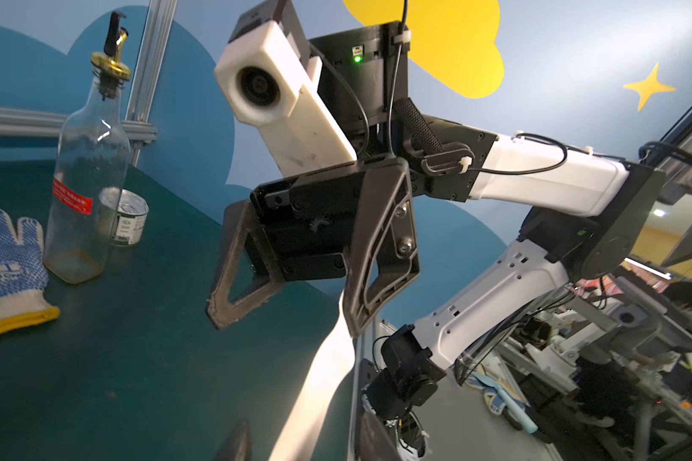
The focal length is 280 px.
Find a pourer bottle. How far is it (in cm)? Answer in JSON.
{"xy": [88, 149], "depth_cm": 30.1}
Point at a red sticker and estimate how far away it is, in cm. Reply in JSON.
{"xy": [71, 198], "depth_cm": 31.9}
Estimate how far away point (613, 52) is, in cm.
48.7
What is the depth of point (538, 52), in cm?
50.8
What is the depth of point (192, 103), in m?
0.66
